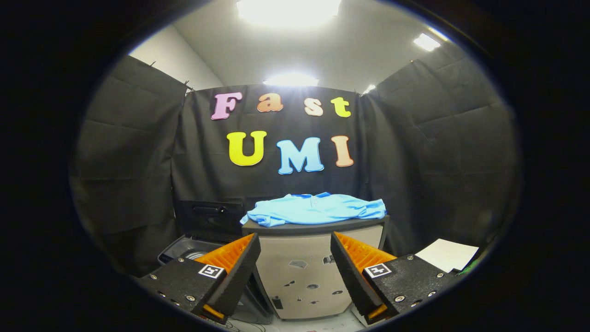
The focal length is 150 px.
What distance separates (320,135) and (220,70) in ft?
8.028

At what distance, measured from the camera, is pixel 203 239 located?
0.567 m

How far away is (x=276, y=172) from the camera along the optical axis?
114.8 centimetres

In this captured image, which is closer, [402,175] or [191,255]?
[191,255]

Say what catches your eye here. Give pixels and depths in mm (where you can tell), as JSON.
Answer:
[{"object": "washing machine", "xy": [191, 251], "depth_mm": 509}, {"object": "beige cabinet", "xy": [303, 272], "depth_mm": 346}, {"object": "light blue shirt", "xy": [313, 208], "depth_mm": 411}, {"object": "white sheet", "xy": [447, 254]}]

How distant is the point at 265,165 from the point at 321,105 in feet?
2.604

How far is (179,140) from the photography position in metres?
0.914

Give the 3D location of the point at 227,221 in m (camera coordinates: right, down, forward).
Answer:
(-0.307, 0.239, 0.563)

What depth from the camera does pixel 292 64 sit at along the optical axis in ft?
6.498

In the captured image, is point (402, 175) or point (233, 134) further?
point (233, 134)

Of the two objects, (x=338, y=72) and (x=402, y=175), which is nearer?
(x=402, y=175)

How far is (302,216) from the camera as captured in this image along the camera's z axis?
37.0cm

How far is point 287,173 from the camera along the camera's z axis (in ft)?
3.781

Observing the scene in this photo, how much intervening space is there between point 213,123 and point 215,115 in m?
0.083

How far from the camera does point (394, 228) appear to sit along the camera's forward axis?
0.869m

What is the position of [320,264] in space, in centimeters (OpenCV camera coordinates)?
(5.7, 29.5, 34.2)

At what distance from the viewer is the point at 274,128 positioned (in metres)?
1.185

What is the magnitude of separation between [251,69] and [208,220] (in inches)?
110.34
